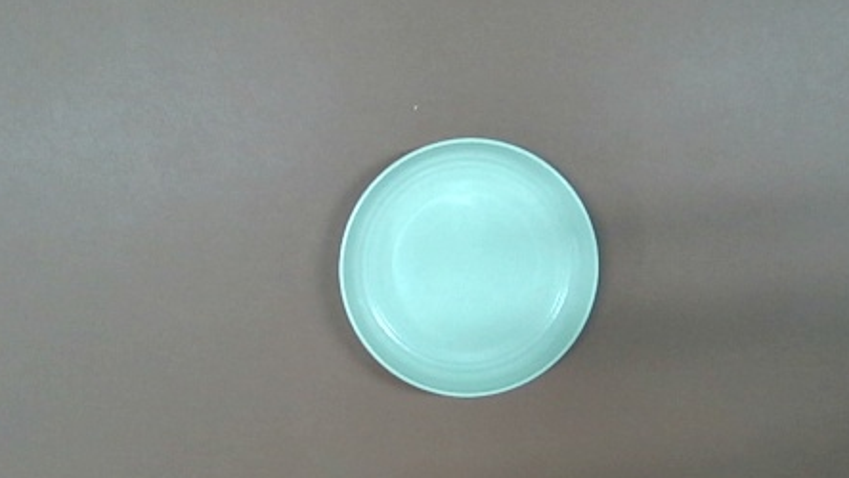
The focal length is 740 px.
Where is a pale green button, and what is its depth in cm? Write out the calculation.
Pixel: (469, 255)
Edge pixels: (469, 138), (469, 396)
Size in pixels = 396 - 138 = 258 px
Physical size ~ 18.1 cm
Distance = focal length * physical size / size in pixels = 740 * 18.1 / 258 = 51.9 cm
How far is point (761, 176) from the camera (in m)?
0.518
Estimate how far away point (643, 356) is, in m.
0.540
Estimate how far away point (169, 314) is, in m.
0.534
